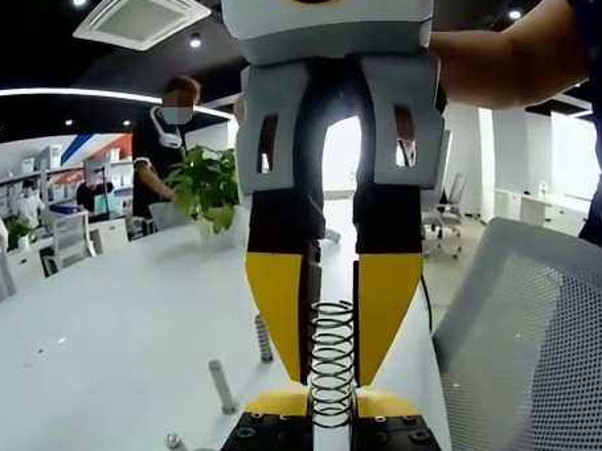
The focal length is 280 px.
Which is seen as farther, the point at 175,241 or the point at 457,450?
the point at 175,241

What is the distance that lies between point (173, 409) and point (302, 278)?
0.799 feet

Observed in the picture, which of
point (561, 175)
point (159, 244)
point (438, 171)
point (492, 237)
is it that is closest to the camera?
point (438, 171)

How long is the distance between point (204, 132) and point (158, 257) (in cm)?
578.2

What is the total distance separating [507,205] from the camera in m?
3.401

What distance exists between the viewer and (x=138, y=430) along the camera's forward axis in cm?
18.0

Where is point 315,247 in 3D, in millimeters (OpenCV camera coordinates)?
(5, 8, 103)

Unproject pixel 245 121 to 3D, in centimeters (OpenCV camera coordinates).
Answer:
(-2.4, -4.4, 11.1)

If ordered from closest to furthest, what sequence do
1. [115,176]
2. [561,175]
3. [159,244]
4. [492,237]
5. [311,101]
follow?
[311,101] < [492,237] < [159,244] < [561,175] < [115,176]

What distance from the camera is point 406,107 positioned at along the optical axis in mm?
93

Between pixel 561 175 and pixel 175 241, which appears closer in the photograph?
pixel 175 241

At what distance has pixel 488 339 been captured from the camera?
0.216m

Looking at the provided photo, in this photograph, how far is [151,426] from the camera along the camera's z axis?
0.189m

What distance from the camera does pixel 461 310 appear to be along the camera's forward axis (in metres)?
0.279

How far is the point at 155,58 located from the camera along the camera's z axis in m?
3.225

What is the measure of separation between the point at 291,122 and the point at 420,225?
0.201 feet

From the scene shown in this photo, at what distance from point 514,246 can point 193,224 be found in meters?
1.495

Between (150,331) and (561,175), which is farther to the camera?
(561,175)

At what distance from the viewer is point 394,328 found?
0.080 metres

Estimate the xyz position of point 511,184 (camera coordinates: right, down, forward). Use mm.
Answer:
(3636, -847, 3899)

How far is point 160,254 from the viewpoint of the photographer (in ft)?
2.921

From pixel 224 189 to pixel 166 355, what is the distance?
572 millimetres

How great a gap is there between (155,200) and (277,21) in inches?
62.91
